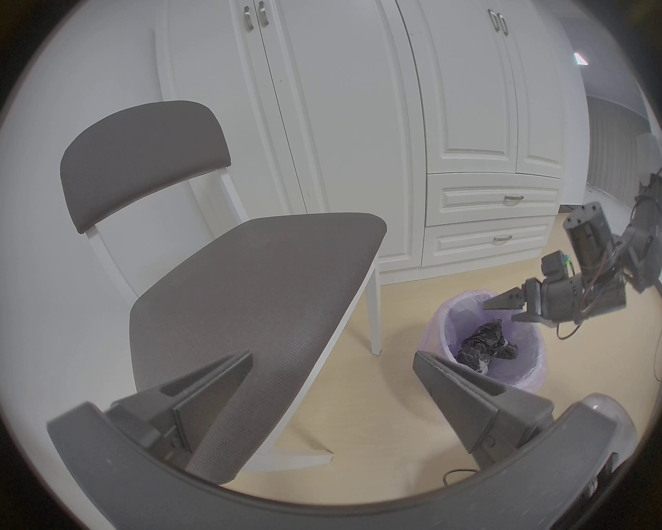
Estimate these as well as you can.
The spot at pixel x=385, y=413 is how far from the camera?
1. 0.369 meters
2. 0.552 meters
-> 1.
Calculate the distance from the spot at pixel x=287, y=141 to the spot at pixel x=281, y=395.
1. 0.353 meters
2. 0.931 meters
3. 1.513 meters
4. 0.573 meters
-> 4.
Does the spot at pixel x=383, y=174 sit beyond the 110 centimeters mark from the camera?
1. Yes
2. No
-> 2.
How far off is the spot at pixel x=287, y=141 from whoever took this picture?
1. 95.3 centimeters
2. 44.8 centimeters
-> 2.
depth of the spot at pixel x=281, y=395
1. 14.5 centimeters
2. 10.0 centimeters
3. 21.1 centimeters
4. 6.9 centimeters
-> 2.
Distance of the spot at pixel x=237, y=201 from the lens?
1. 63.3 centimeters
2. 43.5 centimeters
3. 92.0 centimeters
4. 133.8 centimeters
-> 2.
